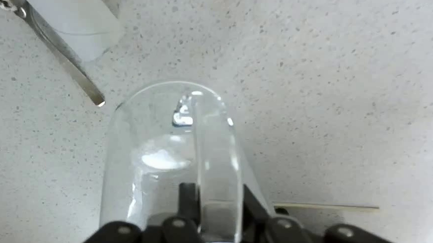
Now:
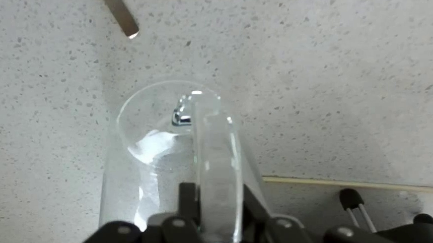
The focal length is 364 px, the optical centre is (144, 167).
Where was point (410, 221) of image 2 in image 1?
hidden
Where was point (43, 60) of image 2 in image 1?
[36, 119]
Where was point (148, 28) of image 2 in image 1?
[112, 97]
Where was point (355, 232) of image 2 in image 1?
on the gripper
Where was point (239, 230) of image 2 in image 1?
moved
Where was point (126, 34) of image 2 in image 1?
[96, 102]
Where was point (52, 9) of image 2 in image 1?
[41, 85]
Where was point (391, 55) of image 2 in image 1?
[295, 113]
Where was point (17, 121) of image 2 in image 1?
[17, 161]
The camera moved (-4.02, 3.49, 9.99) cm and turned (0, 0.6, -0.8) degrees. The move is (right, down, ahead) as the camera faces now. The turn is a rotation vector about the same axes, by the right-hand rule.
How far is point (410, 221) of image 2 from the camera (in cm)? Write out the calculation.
In image 1: hidden, so can't triangulate
Estimated depth ≈ 42.6 cm
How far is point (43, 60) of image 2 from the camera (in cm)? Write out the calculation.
In image 1: (36, 119)
Lens distortion: small
Without the rotation = (36, 119) rotated by (0, -0.6, 0.8) degrees = (33, 117)
Shift in y = 117 − 60 = 57 px
Pixels from centre = 117 − 167 = -50 px
Depth = (focal length × move down − pixels from centre × move ahead) / shift = (364 × 3.49 − (-50) × 9.99) / 57 = (1270.36 − (-499.5)) / 57 = 1769.86 / 57 = 31.1 cm
